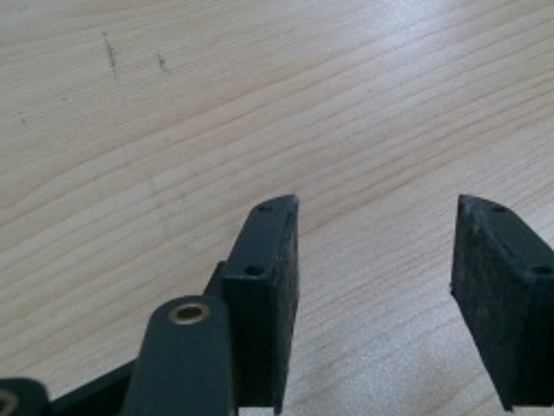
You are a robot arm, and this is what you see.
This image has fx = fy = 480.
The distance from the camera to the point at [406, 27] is two hundred fourteen millimetres.
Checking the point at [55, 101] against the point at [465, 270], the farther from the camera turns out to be the point at [55, 101].
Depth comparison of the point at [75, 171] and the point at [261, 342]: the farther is the point at [75, 171].
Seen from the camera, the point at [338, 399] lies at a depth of one hundred twenty-nine millimetres.
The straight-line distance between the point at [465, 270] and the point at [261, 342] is forty-eight millimetres.
